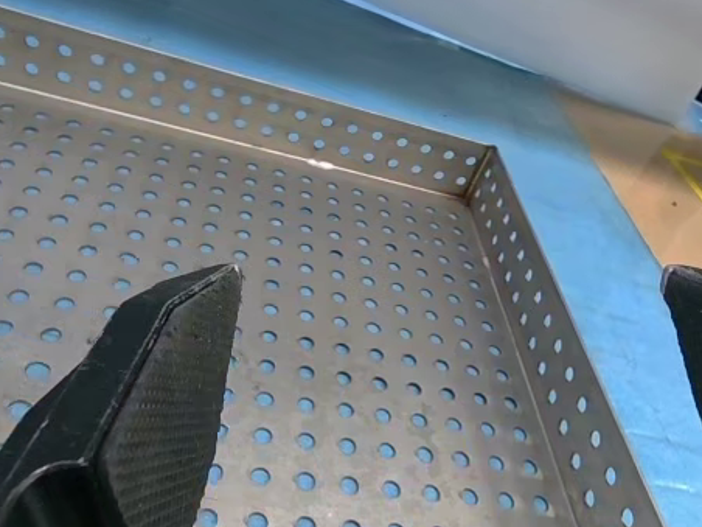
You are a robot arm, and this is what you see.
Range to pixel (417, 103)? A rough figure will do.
451 millimetres
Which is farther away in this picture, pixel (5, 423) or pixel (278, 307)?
pixel (278, 307)
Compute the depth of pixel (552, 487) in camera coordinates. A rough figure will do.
232 millimetres
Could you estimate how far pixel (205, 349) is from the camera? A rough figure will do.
89 millimetres
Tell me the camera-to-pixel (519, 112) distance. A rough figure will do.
513 millimetres
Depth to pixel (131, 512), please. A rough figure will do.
65 millimetres
